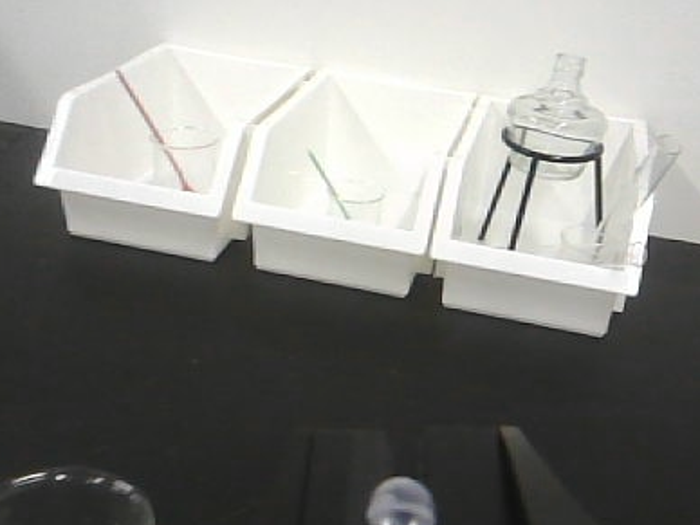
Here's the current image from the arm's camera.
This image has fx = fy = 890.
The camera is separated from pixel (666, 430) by 0.579 m.
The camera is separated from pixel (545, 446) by 0.556 m.
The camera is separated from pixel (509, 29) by 0.796 m.
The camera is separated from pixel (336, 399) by 0.585 m.
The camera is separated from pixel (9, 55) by 0.939 m.
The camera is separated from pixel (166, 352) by 0.620 m.
